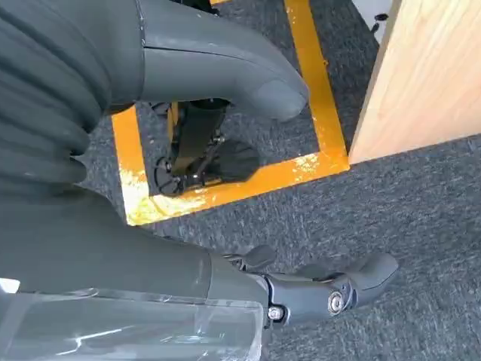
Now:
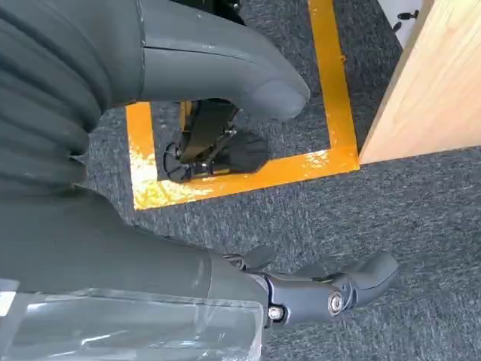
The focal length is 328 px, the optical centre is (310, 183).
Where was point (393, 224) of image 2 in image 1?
[387, 221]
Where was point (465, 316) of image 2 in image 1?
[466, 306]
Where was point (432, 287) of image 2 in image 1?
[431, 280]
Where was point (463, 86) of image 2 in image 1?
[442, 76]
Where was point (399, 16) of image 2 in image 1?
[376, 17]
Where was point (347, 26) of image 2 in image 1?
[326, 32]
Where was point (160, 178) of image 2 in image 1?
[152, 193]
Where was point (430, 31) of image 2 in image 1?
[404, 22]
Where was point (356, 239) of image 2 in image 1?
[352, 238]
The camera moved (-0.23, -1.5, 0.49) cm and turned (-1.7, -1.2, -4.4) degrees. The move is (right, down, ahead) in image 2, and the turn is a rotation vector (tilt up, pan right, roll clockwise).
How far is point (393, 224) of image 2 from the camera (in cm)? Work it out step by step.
Match in image 1: (387, 221)
Lens distortion: small
Corrected for the turn = (387, 221) rotated by (1.7, 1.2, 4.4) degrees = (391, 217)
Disparity in y = 217 - 224 = -7 px, too small to triangulate
Depth by eye ~ 73.7 cm
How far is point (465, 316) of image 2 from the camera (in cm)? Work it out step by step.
Match in image 1: (466, 306)
Lens distortion: small
Corrected for the turn = (466, 306) rotated by (1.7, 1.2, 4.4) degrees = (463, 308)
Disparity in y = 308 - 316 = -8 px, too small to triangulate
Depth by eye ~ 69.8 cm
